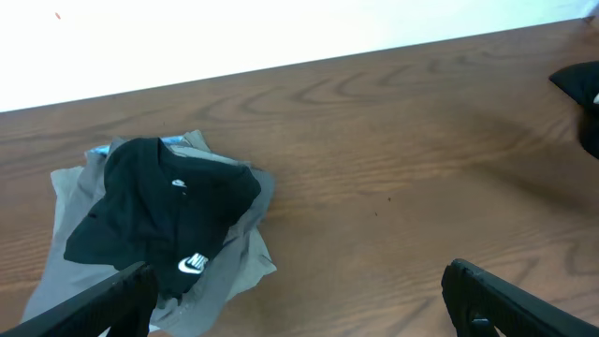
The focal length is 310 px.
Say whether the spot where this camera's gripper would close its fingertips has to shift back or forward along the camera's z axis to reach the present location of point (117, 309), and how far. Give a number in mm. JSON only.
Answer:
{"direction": "back", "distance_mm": 20}

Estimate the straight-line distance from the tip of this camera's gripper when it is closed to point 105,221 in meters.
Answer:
0.338

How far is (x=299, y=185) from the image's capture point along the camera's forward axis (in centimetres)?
52.8

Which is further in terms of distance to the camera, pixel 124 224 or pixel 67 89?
pixel 67 89

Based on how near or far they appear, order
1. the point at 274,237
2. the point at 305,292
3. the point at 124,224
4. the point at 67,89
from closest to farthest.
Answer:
the point at 124,224 → the point at 305,292 → the point at 274,237 → the point at 67,89

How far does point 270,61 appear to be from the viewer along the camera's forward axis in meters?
0.664

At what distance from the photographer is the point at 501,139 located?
1.998 feet

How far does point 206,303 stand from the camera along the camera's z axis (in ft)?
1.190

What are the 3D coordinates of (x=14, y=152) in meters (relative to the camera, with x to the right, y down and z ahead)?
(-0.508, -0.030, 0.531)

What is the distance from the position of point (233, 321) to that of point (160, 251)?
0.483ft

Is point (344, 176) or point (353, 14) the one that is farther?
point (353, 14)

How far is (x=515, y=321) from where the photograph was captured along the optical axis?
6.6 centimetres

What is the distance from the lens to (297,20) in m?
0.601

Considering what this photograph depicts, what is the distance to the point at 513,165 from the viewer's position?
577mm

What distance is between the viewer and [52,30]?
486mm

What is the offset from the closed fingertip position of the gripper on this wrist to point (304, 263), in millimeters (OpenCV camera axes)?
(5, 109, 364)

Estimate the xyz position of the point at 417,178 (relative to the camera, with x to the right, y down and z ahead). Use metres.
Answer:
(0.210, 0.017, 0.550)

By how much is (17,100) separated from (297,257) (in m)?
0.598

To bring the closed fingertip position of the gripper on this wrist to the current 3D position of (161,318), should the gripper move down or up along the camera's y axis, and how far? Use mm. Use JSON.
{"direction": "down", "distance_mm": 137}

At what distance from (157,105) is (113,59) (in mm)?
107

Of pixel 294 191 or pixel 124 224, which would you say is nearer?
pixel 124 224

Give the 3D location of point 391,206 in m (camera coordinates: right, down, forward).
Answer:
(0.153, 0.064, 0.518)

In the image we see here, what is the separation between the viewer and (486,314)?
2.99 inches

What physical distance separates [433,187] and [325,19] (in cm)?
39.5

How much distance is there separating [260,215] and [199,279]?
13.5cm

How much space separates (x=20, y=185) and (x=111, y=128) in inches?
6.54

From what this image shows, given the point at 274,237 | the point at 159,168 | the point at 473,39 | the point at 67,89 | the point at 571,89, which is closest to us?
the point at 159,168
